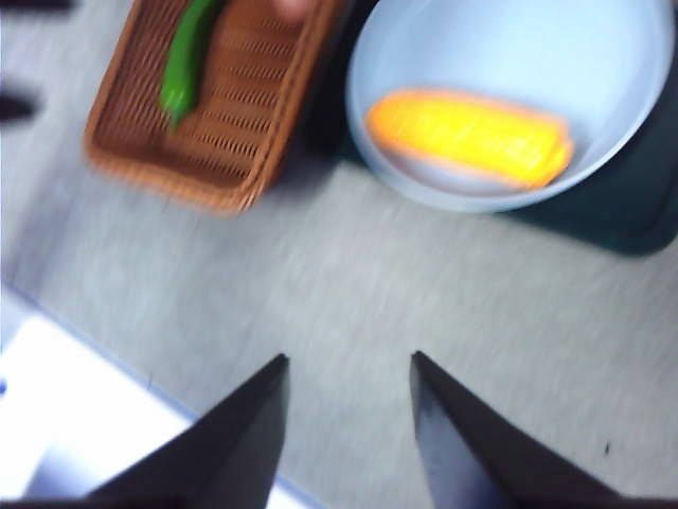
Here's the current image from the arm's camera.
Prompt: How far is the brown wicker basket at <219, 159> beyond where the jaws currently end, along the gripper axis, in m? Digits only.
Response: 0.32

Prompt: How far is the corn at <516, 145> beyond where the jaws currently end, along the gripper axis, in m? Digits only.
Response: 0.19

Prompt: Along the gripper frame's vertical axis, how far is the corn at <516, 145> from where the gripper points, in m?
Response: up 0.03

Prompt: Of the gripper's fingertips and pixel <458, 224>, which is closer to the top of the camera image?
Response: pixel <458, 224>

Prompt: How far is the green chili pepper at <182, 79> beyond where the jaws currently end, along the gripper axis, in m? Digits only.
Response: 0.34

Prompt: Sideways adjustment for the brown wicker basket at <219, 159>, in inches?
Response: left 4

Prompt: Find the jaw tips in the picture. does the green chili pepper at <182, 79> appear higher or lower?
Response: higher

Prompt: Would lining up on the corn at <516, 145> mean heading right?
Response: yes

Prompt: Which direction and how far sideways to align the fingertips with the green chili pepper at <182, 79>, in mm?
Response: left 143

